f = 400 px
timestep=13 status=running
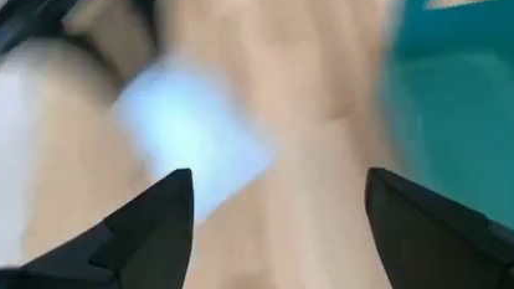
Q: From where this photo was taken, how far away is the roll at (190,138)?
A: Approximately 0.416 meters.
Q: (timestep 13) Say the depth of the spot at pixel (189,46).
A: Approximately 0.456 meters.
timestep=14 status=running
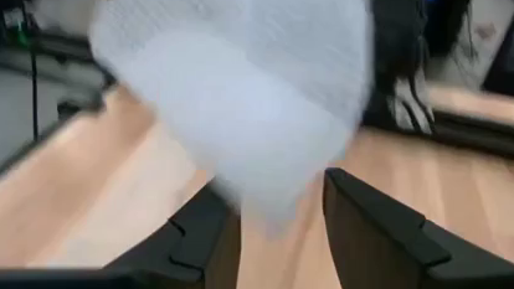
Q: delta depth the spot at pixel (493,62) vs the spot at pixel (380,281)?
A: Approximately 2.109 meters.
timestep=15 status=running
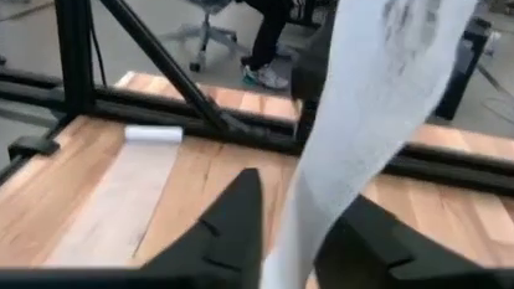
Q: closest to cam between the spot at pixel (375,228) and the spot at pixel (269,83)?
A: The spot at pixel (375,228).
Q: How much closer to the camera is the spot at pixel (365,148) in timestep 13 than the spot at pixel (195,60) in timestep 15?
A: 2.126 meters.
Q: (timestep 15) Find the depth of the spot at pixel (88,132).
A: Approximately 0.571 meters.
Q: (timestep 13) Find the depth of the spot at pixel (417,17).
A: Approximately 0.372 meters.
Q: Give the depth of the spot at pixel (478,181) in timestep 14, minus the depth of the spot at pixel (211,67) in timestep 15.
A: -2.054 meters.
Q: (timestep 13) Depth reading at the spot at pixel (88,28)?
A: Approximately 0.188 meters.
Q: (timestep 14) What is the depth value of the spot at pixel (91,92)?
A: Approximately 0.550 meters.
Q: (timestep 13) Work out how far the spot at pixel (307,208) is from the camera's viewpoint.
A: Approximately 0.391 meters.
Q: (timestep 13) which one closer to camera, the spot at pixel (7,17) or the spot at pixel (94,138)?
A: The spot at pixel (7,17).
